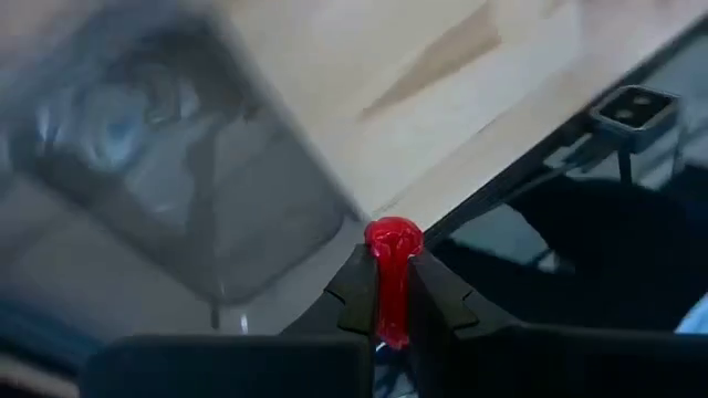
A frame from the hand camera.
closer one? the surface at 474,223 / the grey tray at 166,166
Options: the grey tray at 166,166 | the surface at 474,223
the grey tray at 166,166

Any idea how far the surface at 474,223 is from the grey tray at 166,166?
Options: 17.4 inches | 9.8 inches
9.8 inches

Tell me the distance from the camera to the surface at 278,93.
Options: 4.7 inches | 1.4 inches | 8.5 inches | 2.6 inches
8.5 inches

What's the range from the camera to the surface at 99,48?
Options: 3.3 inches | 6.9 inches
6.9 inches

What's the camera's distance to the surface at 70,181?
Options: 7.8 inches | 5.1 inches | 18.5 inches | 12.0 inches
7.8 inches

What is the depth value of the surface at 55,200?
Options: 7.9 inches | 4.1 inches
7.9 inches

Tell me the distance from the viewpoint to the surface at 468,71.
Options: 10.0 inches | 3.0 inches | 5.4 inches | 1.6 inches
10.0 inches

How far do you reckon the surface at 70,181 is from the surface at 55,200?
0.6 inches

